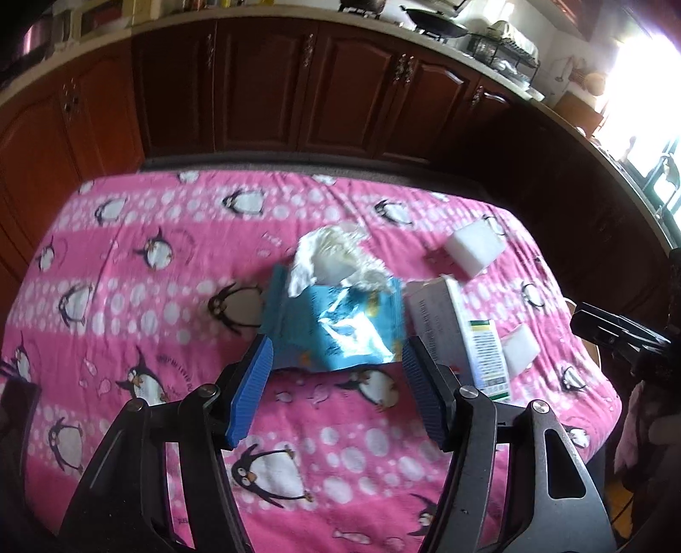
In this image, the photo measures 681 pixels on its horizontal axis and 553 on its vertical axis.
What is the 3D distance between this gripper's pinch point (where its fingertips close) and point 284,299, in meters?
0.080

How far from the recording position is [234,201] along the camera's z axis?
11.35 inches

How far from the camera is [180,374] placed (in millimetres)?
176

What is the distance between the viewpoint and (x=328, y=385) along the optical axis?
20.0 centimetres

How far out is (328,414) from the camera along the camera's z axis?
0.611 feet

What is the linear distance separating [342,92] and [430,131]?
0.515 meters

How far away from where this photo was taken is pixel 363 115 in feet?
3.487

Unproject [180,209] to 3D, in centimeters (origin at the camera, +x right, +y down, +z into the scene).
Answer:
(-18.6, -8.3, 26.6)

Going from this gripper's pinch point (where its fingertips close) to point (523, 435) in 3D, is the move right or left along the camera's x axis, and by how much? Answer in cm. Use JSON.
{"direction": "right", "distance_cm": 5.7}

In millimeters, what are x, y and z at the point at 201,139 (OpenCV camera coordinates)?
(-637, -658, 994)

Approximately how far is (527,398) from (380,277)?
22.6 cm

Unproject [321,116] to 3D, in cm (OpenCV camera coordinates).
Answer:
(-6.7, -74.3, 104.1)

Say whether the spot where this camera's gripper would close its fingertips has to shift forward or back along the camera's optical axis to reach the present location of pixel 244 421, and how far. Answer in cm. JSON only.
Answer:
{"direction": "back", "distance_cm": 5.7}

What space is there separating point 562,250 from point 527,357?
47.86 inches

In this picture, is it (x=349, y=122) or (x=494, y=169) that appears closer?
(x=349, y=122)

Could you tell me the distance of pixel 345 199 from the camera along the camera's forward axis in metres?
0.331

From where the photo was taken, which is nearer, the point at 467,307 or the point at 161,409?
the point at 161,409

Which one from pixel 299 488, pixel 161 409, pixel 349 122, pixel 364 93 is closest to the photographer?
pixel 161 409

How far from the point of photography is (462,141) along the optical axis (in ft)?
4.007

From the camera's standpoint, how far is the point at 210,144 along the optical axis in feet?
3.388

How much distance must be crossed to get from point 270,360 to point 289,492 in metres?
0.123

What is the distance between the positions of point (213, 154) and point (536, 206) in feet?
5.621

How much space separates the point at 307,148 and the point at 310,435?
1267 mm

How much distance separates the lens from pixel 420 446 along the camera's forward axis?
0.592 feet

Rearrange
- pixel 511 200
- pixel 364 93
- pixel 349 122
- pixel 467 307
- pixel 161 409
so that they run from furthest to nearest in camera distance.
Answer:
pixel 511 200
pixel 349 122
pixel 364 93
pixel 467 307
pixel 161 409

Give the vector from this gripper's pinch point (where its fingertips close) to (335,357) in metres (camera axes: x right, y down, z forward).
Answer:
(-0.001, 0.020, 0.045)

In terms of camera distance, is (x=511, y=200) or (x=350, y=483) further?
(x=511, y=200)
